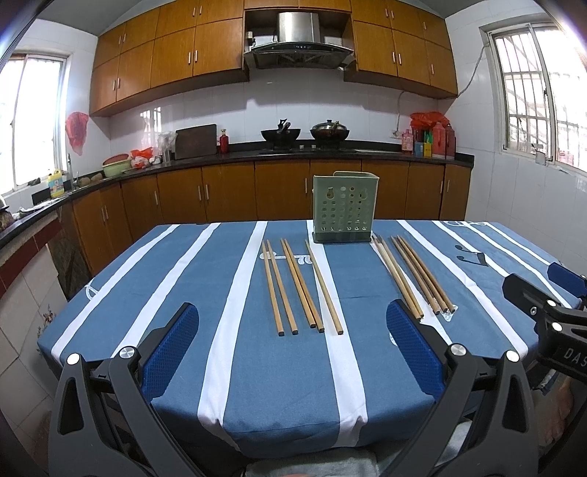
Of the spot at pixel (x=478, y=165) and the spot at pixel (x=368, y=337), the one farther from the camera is the spot at pixel (x=478, y=165).
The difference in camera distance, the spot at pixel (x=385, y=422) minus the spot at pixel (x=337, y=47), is -113 centimeters.
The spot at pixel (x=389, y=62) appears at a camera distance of 138 centimeters.
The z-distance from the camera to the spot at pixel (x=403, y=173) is 158 centimeters.
